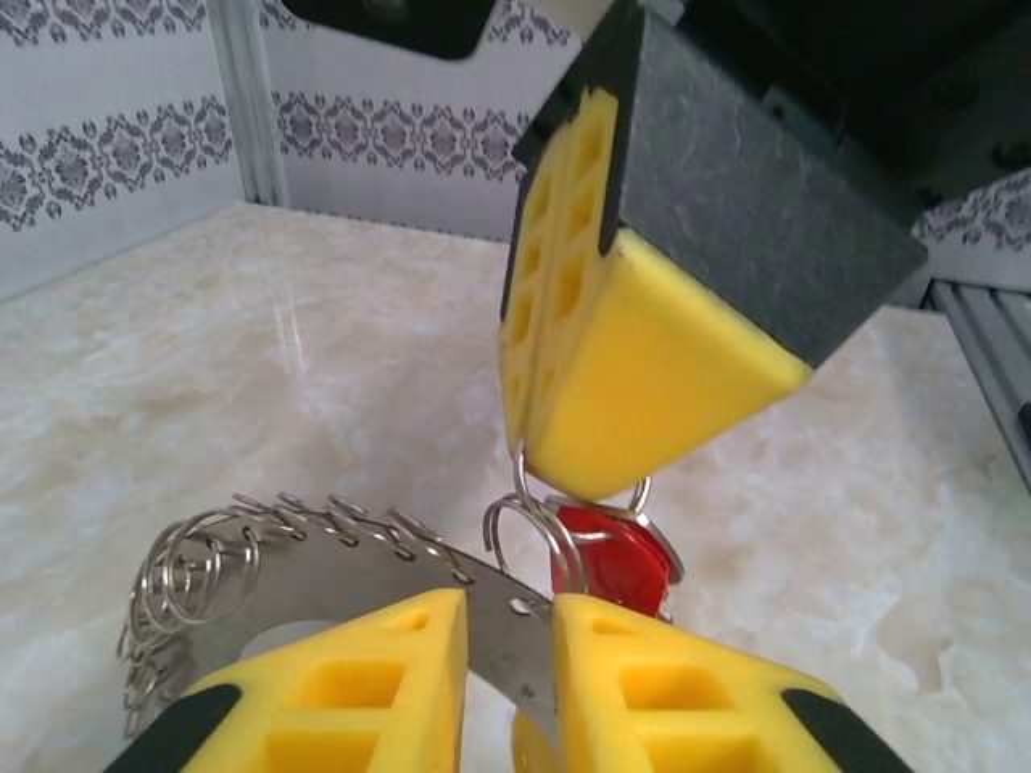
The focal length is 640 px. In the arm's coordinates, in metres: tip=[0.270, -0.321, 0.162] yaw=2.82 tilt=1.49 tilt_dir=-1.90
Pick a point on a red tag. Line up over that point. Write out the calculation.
Red tag: pixel (629, 567)
Going straight down, the gripper lands at: (505, 705)
Gap right in the picture ≈ 0.020 m
Gap up in the picture ≈ 0.013 m
Picture right, in the arm's axes = (cos(yaw), sin(yaw)) = (cos(2.82), sin(2.82)) = (-0.949, 0.316)
Picture up, in the arm's axes = (-sin(yaw), cos(yaw)) = (-0.316, -0.949)
Move = gap right × picture right + gap up × picture up = 0.020 × (-0.949, 0.316) + 0.013 × (-0.316, -0.949) = (-0.023, -0.006) m
New position = tip + move = (0.270, -0.321) + (-0.023, -0.006) = (0.247, -0.327) m
Length of the move = √((-0.023)² + (-0.006)²) = 0.024 m
Lined up to begin with (within 0.02 m)? 0.024 ≥ 0.02, so no
